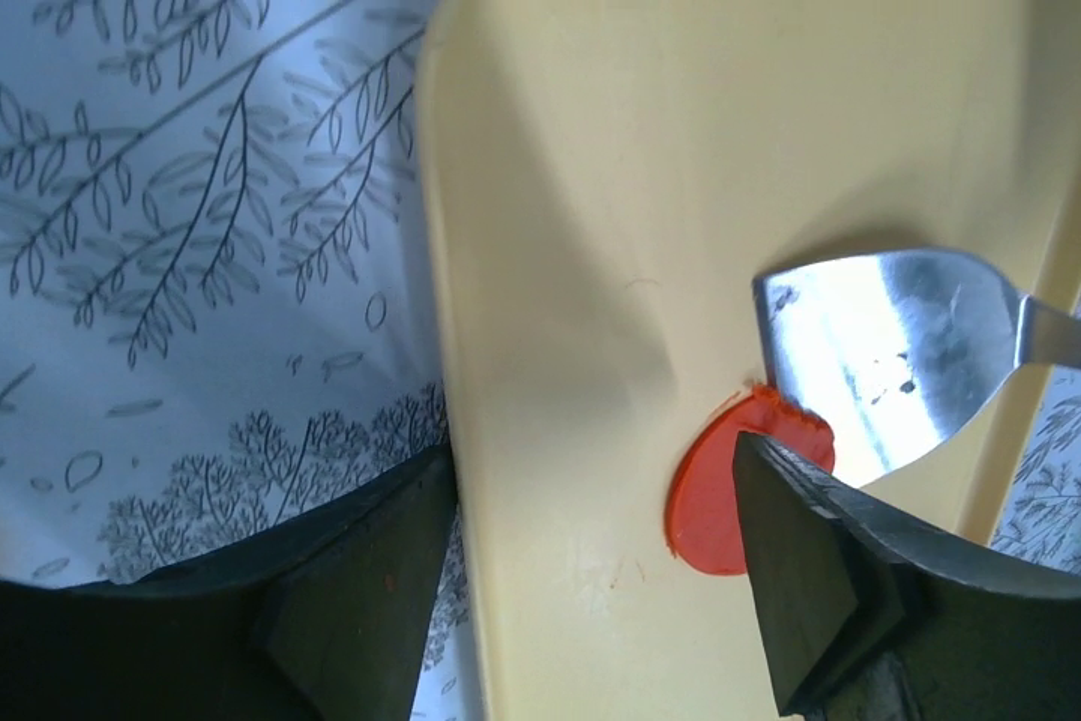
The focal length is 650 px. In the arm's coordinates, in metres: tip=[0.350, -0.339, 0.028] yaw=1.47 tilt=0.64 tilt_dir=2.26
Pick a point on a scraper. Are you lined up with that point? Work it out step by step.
Scraper: pixel (898, 329)
Going straight down, the gripper lands at: (568, 422)
Gap right in the image ≈ 0.096 m
Gap up in the image ≈ 0.012 m
Image right, in the arm's axes = (cos(yaw), sin(yaw)) = (cos(1.47), sin(1.47)) = (0.101, 0.995)
Image up, in the arm's axes = (-sin(yaw), cos(yaw)) = (-0.995, 0.101)
Move = gap right × image right + gap up × image up = 0.096 × (0.101, 0.995) + 0.012 × (-0.995, 0.101) = (-0.002, 0.097) m
Target = tip + move = (0.350, -0.339) + (-0.002, 0.097) = (0.348, -0.242) m
Distance to move = √((-0.002)² + 0.097²) = 0.097 m
Lined up (within 0.02 m)? 0.097 ≥ 0.02, so no
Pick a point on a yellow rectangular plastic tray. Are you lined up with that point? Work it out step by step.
Yellow rectangular plastic tray: pixel (668, 138)
Going straight down, the gripper lands at: (568, 422)
Gap right in the image ≈ 0.024 m
Gap up in the image ≈ 0.066 m
Image right, in the arm's axes = (cos(yaw), sin(yaw)) = (cos(1.47), sin(1.47)) = (0.101, 0.995)
Image up, in the arm's axes = (-sin(yaw), cos(yaw)) = (-0.995, 0.101)
Move = gap right × image right + gap up × image up = 0.024 × (0.101, 0.995) + 0.066 × (-0.995, 0.101) = (-0.063, 0.031) m
Target = tip + move = (0.350, -0.339) + (-0.063, 0.031) = (0.287, -0.308) m
Distance to move = √((-0.063)² + 0.031²) = 0.070 m
Lined up (within 0.02 m)? 0.070 ≥ 0.02, so no
